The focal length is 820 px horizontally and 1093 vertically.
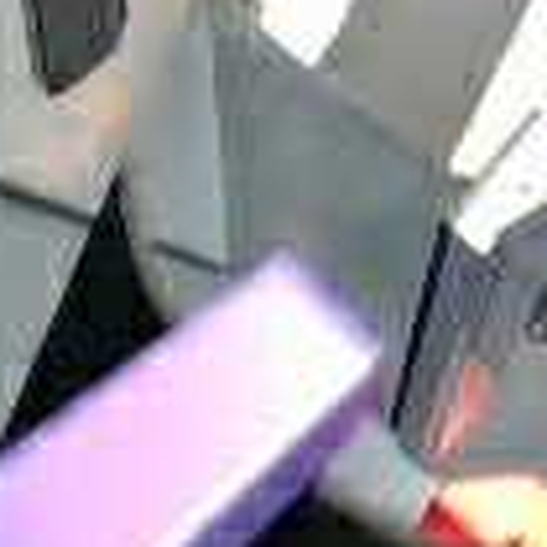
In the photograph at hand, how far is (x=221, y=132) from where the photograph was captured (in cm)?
69.5

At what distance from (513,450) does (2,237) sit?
374 mm

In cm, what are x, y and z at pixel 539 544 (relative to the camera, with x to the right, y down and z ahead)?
(11.1, 8.6, 34.6)

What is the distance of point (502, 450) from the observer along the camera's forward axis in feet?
1.91

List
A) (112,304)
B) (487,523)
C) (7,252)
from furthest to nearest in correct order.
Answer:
(7,252)
(487,523)
(112,304)

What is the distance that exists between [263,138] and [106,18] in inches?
19.81

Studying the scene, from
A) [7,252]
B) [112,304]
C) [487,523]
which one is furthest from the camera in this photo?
[7,252]

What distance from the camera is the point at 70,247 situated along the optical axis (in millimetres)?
435

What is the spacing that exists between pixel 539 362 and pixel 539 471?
2.30 inches

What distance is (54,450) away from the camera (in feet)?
0.48

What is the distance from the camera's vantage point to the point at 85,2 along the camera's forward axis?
0.18 metres

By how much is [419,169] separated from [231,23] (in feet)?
0.63

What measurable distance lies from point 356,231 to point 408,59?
1.19 metres

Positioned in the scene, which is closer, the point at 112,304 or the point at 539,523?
the point at 112,304

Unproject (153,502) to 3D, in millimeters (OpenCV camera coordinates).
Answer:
(-22, 31, 145)

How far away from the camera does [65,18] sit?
0.570ft

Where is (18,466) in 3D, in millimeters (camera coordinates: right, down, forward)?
(-46, 26, 143)

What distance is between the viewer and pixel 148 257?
210mm

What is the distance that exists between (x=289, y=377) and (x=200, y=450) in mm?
26

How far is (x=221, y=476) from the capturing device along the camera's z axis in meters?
0.15

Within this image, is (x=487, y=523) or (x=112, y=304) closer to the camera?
(x=112, y=304)

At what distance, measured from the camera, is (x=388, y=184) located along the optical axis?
64.9cm
